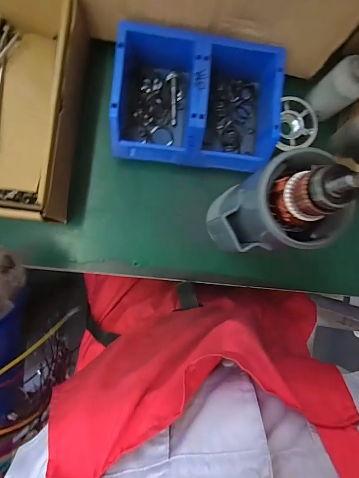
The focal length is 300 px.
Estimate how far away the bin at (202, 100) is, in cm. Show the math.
Edge pixels: (111, 88), (281, 108)
Real size ≈ 23.2 cm
Size in the image = √((281 − 111)² + (108 − 88)²) = 171 px
Depth = focal length × real size / size in the image = 300 × 23.2 / 171 = 40.7 cm
